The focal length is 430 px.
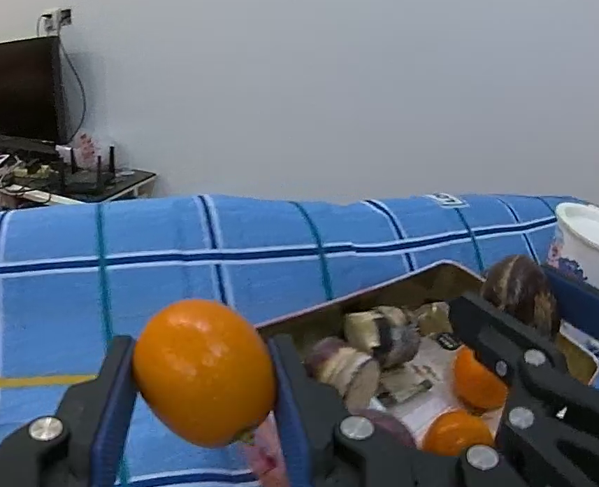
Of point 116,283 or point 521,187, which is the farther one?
point 521,187

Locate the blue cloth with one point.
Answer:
[47,292]

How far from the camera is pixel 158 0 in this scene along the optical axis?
1.255 m

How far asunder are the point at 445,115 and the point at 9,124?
5.646 ft

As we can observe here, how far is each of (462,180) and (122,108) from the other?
1.227 meters

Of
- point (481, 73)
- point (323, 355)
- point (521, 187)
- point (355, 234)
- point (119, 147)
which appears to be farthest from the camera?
point (119, 147)

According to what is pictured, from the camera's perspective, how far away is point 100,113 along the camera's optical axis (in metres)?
1.502

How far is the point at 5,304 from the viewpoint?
0.752 feet

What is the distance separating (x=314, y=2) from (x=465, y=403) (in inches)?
47.18

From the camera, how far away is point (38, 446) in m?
0.061

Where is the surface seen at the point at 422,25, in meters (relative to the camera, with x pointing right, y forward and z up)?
(0.378, 1.069, 0.601)

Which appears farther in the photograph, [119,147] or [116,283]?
[119,147]

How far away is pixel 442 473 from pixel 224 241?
9.76 inches

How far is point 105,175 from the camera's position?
136.4 cm

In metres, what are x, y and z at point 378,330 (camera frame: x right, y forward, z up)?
(0.049, 0.254, -0.052)

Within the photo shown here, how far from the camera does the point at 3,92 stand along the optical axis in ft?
4.701

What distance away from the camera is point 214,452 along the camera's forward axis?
0.199 meters

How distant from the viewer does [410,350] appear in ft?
0.851

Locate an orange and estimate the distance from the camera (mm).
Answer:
(204, 370), 94 mm
